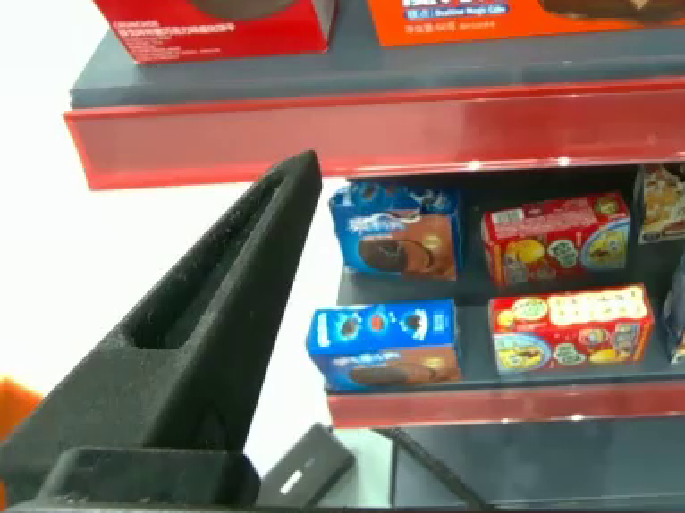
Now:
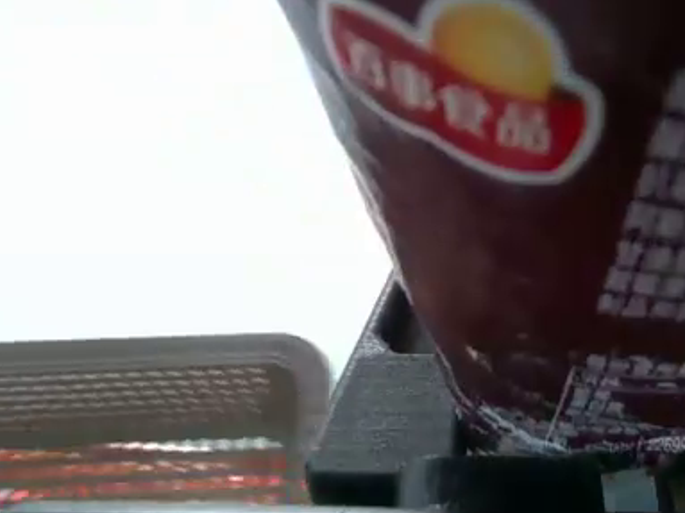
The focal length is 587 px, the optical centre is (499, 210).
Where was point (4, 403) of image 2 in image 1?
out of view
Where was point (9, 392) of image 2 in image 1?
out of view
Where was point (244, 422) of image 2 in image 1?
out of view
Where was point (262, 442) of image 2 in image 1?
out of view
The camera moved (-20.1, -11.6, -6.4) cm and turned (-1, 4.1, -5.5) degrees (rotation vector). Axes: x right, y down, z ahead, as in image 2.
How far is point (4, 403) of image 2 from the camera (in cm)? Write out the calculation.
Match in image 1: out of view, so can't triangulate
Depth by eye ≈ 30.3 cm
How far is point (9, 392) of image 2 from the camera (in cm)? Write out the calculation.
Match in image 1: out of view, so can't triangulate
Depth by eye ≈ 30.1 cm
